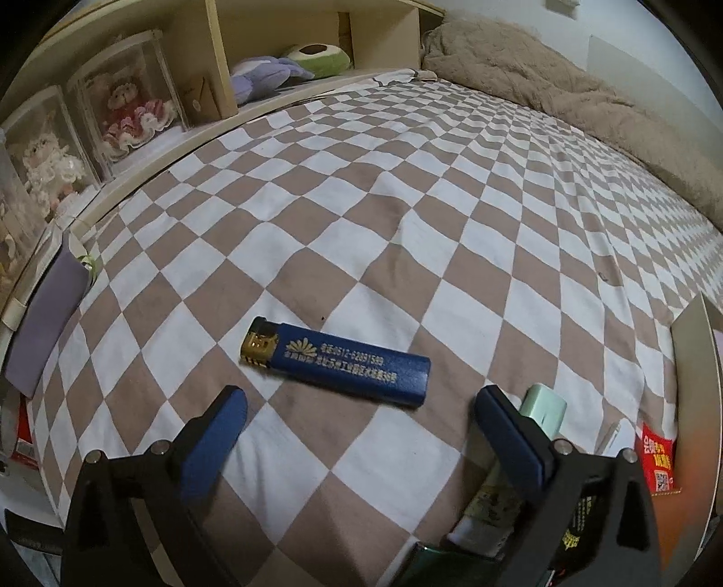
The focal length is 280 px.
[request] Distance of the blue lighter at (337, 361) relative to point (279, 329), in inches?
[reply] 1.2 inches
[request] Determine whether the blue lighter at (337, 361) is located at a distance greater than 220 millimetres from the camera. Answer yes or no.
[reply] no
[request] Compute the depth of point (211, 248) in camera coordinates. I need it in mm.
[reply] 160 millimetres
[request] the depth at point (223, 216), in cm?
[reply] 18.0 centimetres
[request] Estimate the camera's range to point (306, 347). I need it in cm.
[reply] 11.1 centimetres
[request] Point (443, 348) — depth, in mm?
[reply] 122 millimetres
